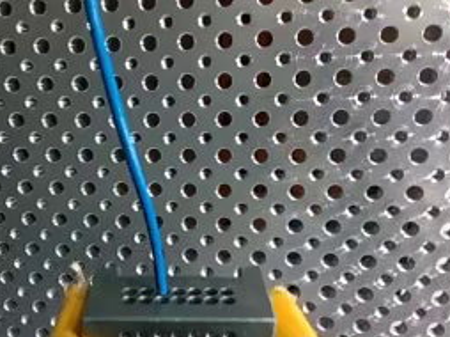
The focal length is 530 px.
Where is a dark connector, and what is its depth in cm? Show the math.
Location: (179, 307)
Opposite edges: (84, 315), (273, 312)
Span in the image = √((273 - 84)² + (315 - 312)²) = 189 px
Real span ≈ 4.0 cm
Distance = focal length · real span / span in the image = 530 · 4.0 / 189 = 11.2 cm
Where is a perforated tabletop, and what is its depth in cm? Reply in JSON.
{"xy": [369, 133], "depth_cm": 27.9}
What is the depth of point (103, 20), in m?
0.283
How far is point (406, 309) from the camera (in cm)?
30.5
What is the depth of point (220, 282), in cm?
12.3
